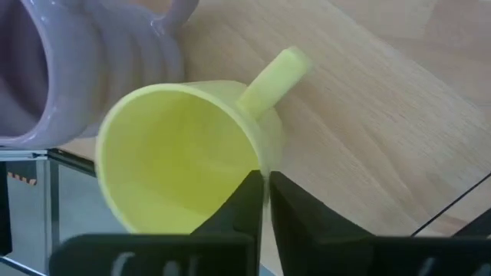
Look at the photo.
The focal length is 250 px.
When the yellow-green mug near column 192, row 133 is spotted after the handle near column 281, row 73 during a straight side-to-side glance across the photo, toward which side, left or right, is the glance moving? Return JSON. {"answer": "left"}
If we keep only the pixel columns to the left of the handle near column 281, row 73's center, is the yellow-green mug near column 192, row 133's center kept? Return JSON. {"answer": "yes"}
